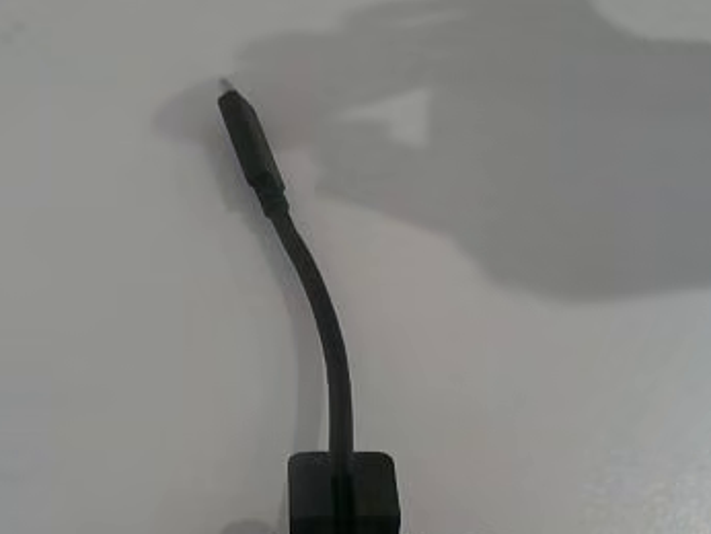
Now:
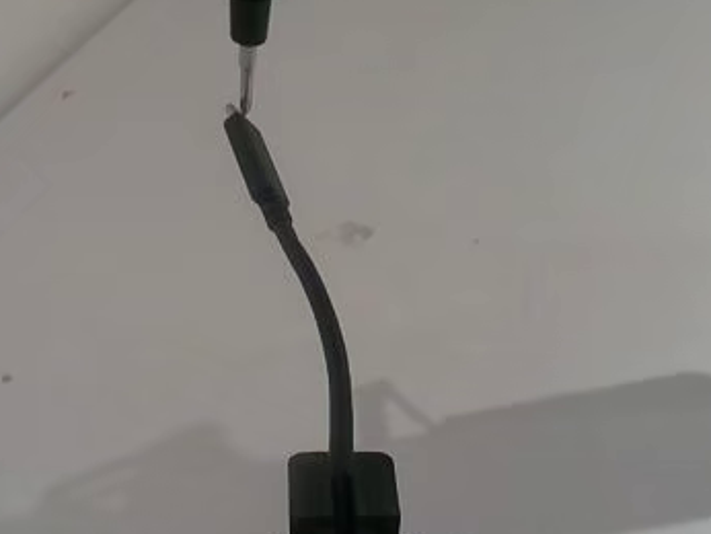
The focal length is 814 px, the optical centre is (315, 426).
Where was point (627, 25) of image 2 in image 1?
out of view
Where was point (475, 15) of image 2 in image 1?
out of view
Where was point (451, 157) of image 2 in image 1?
out of view
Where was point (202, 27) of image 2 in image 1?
out of view
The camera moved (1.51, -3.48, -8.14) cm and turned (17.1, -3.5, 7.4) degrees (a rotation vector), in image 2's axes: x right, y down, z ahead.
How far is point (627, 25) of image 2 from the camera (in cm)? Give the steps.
Same point in image 1: out of view, so can't triangulate
Estimated depth ~ 49.1 cm
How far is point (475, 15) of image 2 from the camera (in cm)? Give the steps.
Same point in image 1: out of view, so can't triangulate
Estimated depth ~ 53.3 cm
